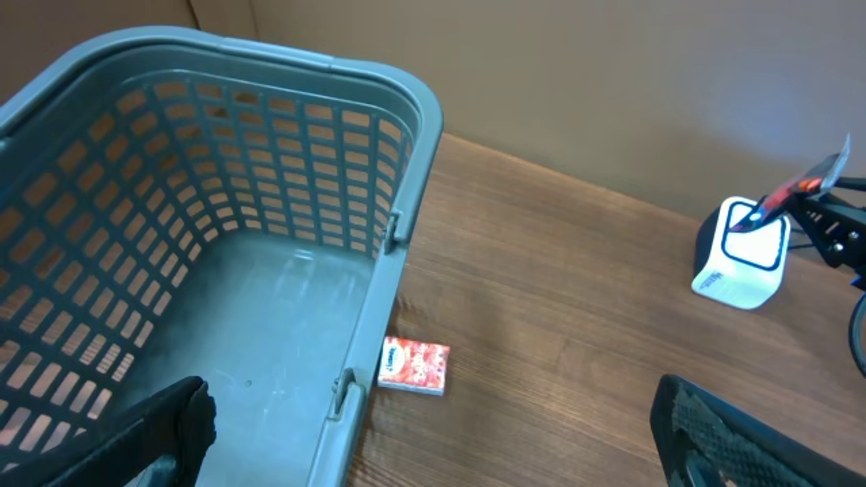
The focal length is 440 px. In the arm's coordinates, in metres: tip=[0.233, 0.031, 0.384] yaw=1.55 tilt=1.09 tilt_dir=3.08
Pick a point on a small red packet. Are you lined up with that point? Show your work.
Small red packet: at (413, 364)
Spot straight below the gripper: below the picture
Error right in the picture: about 0.008 m
Error up in the picture: about 0.147 m
Picture right, in the arm's axes = (cos(yaw), sin(yaw)) = (cos(1.55), sin(1.55)) = (0.021, 1.000)
Picture up, in the arm's axes = (-sin(yaw), cos(yaw)) = (-1.000, 0.021)
Move = error right * picture right + error up * picture up = 0.008 * (0.021, 1.000) + 0.147 * (-1.000, 0.021) = (-0.147, 0.011) m
Target = tip + move = (0.233, 0.031) + (-0.147, 0.011) = (0.086, 0.042) m
Distance to move = sqrt((-0.147)^2 + 0.011^2) = 0.147 m
Lined up (within 0.02 m)? 0.147 >= 0.02, so no
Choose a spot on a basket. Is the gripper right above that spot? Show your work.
Basket: at (214, 157)
Spot straight below the gripper: below the picture
Error right in the picture: about -0.212 m
Error up in the picture: about 0.313 m
Picture right, in the arm's axes = (cos(yaw), sin(yaw)) = (cos(1.55), sin(1.55)) = (0.021, 1.000)
Picture up, in the arm's axes = (-sin(yaw), cos(yaw)) = (-1.000, 0.021)
Move = error right * picture right + error up * picture up = -0.212 * (0.021, 1.000) + 0.313 * (-1.000, 0.021) = (-0.317, -0.205) m
Target = tip + move = (0.233, 0.031) + (-0.317, -0.205) = (-0.084, -0.174) m
Distance to move = sqrt((-0.317)^2 + (-0.205)^2) = 0.378 m
Lined up (within 0.02 m)? 0.378 >= 0.02, so no
